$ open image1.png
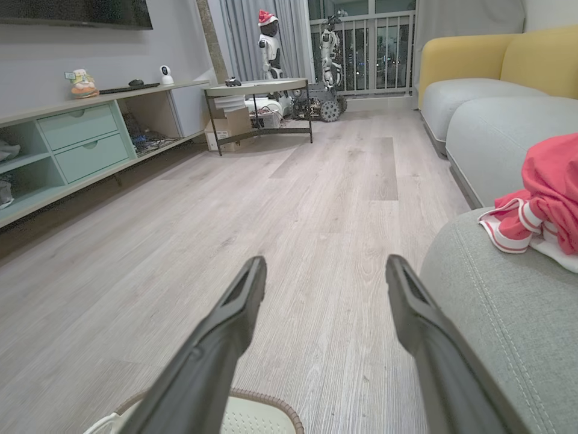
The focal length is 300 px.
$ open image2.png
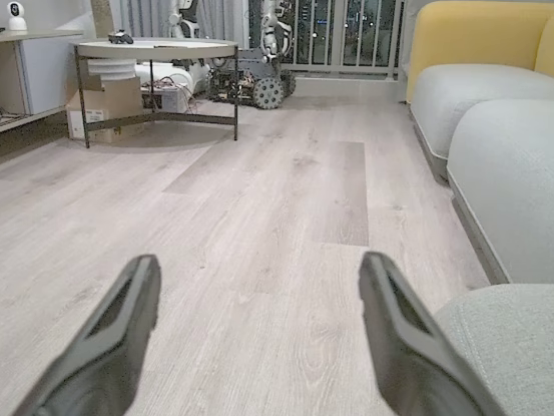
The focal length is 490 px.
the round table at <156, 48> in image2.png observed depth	2.23 m
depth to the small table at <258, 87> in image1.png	2.23 m
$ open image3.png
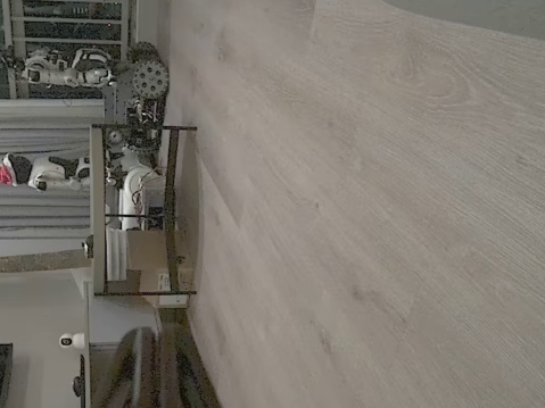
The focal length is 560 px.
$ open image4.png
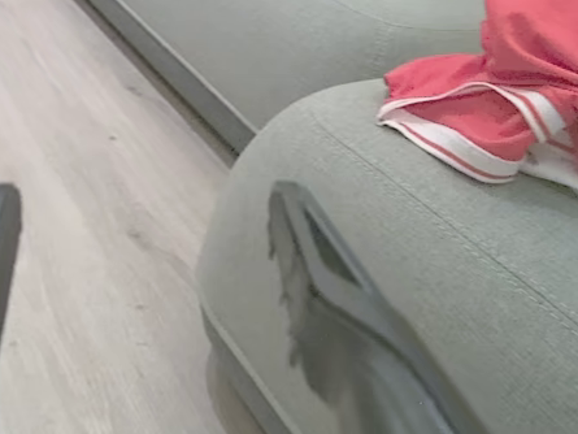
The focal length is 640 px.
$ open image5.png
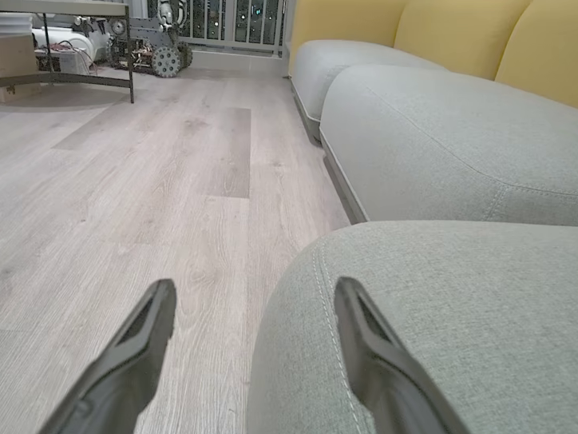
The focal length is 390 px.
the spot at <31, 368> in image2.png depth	0.93 m
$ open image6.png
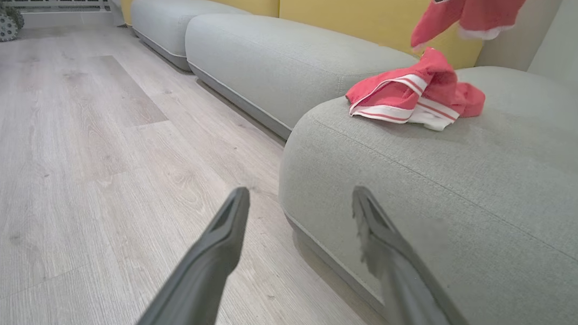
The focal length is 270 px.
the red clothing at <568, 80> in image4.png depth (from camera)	0.44 m
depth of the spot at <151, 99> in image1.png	2.21 m
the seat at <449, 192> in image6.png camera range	0.32 m
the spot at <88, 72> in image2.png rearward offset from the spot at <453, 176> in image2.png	0.64 m
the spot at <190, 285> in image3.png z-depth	2.64 m
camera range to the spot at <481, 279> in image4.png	0.44 m
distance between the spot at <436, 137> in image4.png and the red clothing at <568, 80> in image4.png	0.09 m
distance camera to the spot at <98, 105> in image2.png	2.36 m
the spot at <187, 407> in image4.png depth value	0.69 m
